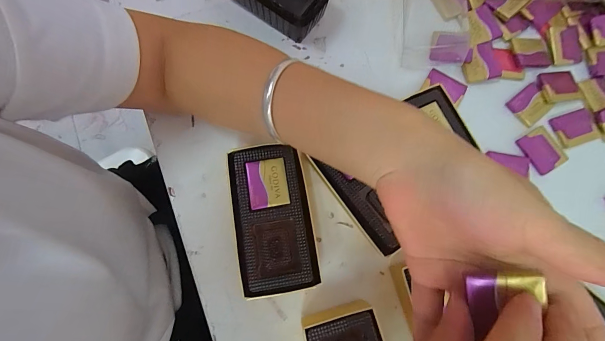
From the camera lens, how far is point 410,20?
31.5 cm

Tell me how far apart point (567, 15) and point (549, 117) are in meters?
0.118

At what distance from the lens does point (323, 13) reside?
308 mm

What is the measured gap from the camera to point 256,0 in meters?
0.281

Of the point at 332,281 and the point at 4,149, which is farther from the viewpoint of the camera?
the point at 332,281

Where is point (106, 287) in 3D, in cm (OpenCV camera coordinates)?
(-15.3, 9.1, 23.0)

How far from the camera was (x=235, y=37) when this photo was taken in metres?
0.213

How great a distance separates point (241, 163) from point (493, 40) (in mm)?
286

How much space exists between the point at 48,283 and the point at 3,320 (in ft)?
0.086

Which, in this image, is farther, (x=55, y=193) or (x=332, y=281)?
(x=332, y=281)

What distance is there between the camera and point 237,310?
0.809ft

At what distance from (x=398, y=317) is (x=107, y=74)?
28.2cm

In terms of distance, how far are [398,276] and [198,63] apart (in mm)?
233

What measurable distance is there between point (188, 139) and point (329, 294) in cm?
18.8

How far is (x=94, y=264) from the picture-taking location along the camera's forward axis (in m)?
0.222

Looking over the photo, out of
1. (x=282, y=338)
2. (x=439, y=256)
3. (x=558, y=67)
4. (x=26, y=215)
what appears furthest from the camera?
(x=558, y=67)

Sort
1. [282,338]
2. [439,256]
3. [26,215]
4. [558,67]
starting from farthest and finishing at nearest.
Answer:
[558,67]
[282,338]
[26,215]
[439,256]

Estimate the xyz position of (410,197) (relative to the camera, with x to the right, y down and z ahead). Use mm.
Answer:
(55, 14, 152)

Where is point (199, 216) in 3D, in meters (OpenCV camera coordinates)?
(-0.091, 0.041, 0.263)

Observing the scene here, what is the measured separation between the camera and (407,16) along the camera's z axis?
0.319 meters

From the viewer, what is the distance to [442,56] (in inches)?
11.63

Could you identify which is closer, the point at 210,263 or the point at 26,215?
the point at 26,215

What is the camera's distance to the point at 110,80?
192 mm
